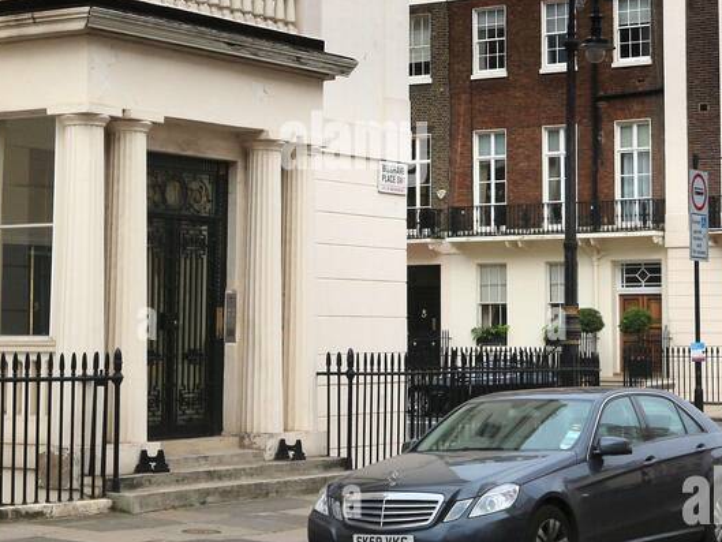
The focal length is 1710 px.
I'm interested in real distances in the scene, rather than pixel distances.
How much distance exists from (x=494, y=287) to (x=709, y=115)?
8177mm

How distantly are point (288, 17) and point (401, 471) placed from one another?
8.87 m

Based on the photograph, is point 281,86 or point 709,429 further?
point 281,86

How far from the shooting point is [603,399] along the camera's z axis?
1377 cm

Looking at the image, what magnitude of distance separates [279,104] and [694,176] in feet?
19.7

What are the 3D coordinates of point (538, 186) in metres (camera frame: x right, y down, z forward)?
(5.11, -2.44, 49.12)

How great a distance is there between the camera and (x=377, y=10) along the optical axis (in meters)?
24.1

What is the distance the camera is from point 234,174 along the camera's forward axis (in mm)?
20372

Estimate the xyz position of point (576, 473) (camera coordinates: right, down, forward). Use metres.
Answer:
(1.62, 1.52, 12.90)

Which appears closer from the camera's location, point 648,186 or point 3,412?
point 3,412

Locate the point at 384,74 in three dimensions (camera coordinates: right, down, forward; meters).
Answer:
(0.33, -2.77, 24.00)

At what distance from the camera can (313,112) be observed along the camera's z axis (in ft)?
68.1

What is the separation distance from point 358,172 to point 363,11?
245 centimetres

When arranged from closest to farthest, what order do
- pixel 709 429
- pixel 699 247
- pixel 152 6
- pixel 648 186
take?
pixel 709 429 → pixel 152 6 → pixel 699 247 → pixel 648 186

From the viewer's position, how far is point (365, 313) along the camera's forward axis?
76.1 ft

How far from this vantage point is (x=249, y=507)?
59.1ft

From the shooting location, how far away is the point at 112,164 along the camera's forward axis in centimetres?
1821

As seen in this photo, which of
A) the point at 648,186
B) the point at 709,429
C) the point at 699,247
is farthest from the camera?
the point at 648,186

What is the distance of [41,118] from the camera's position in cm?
1820

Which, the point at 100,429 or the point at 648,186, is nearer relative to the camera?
the point at 100,429

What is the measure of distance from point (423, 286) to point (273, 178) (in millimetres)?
31868

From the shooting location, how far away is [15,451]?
54.5 ft

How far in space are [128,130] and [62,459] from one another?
11.6ft
